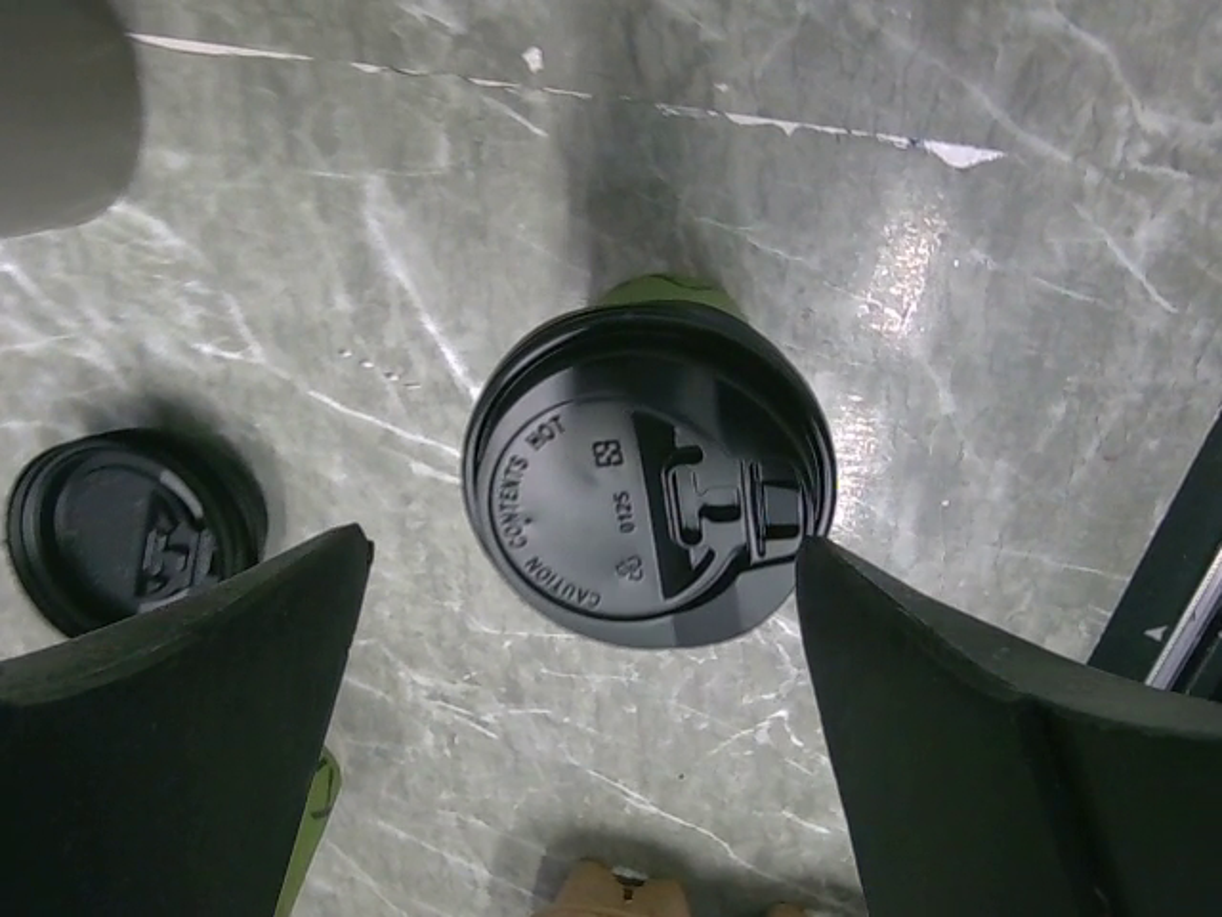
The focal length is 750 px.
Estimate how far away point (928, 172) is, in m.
0.24
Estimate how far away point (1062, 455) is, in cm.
27.7
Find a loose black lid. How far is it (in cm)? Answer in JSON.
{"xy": [134, 528], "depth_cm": 30.3}
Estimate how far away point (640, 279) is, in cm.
25.4
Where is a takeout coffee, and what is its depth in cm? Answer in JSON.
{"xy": [652, 478], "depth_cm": 16.9}
